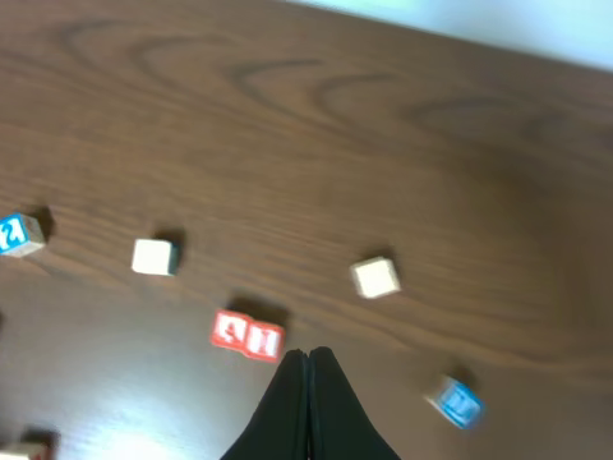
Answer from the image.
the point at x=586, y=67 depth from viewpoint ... 0.47 metres
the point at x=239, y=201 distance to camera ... 0.43 metres
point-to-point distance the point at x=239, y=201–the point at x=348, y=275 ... 0.13 metres
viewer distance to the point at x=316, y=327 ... 0.41 metres
